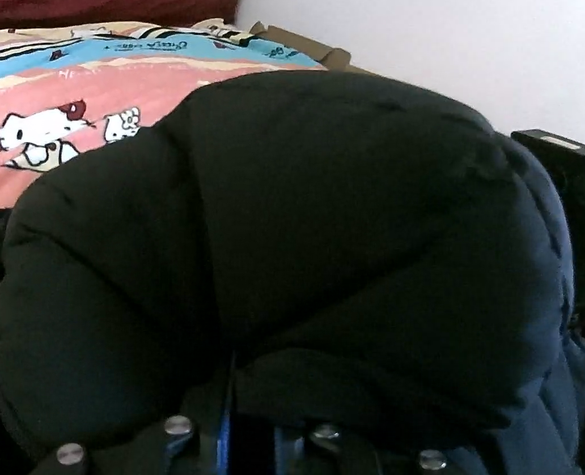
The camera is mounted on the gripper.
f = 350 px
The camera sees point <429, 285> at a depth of 8.0 cm.
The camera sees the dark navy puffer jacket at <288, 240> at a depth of 9.5 cm.
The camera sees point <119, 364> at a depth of 8.4 cm.
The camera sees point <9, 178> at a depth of 25.1 cm.
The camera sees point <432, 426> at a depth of 7.2 cm.
